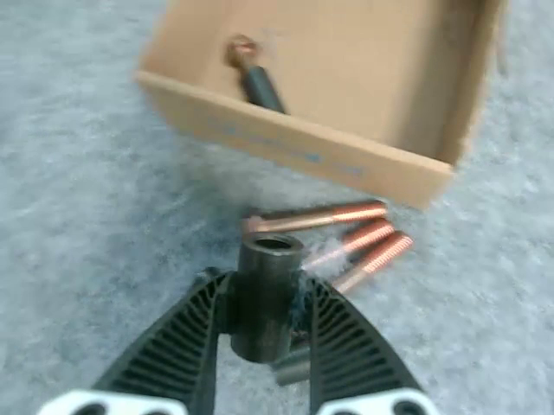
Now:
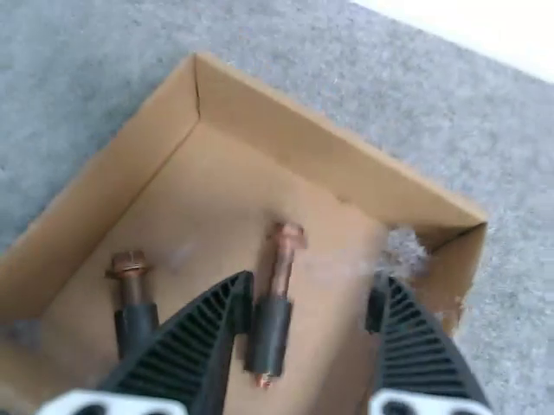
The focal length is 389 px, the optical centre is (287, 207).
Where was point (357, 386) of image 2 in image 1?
[447, 101]
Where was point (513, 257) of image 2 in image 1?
out of view
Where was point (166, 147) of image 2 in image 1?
out of view
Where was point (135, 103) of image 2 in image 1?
out of view
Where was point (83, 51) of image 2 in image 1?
out of view
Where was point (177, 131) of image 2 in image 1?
out of view
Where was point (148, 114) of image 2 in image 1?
out of view
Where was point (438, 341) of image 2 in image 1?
on the gripper
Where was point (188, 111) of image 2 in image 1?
out of view
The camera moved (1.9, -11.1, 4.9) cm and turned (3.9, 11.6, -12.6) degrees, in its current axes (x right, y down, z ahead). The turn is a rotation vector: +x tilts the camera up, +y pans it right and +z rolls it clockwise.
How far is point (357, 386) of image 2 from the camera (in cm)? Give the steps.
Match in image 1: (447, 101)
Lens distortion: small
Corrected for the turn = (447, 101) rotated by (-3.9, -11.6, 12.6) degrees = (375, 161)
Shift in y = 161 - 386 = -225 px
Pixels from centre = 161 - 207 = -46 px
Depth = (focal length * move down - pixels from centre * move ahead) / shift = (389 * (-11.1) - (-46) * 4.9) / (-225) = (-4317.9 - (-225.4)) / (-225) = -4092.5 / (-225) = 18.2 cm
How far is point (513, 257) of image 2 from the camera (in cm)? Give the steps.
Match in image 1: out of view, so can't triangulate
Estimated depth ~ 22.0 cm
